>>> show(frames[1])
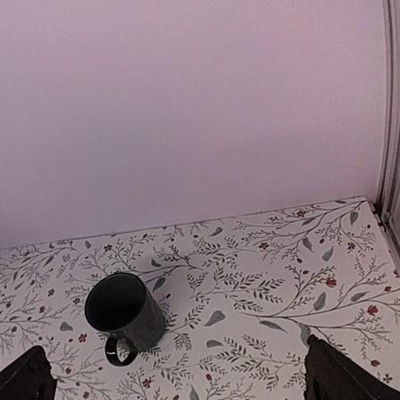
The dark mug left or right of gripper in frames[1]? left
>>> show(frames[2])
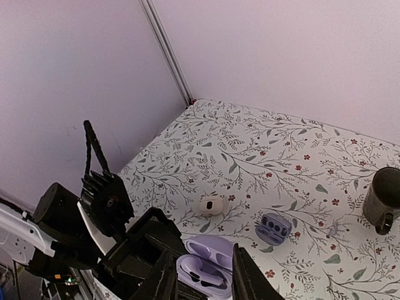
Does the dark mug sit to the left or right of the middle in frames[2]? right
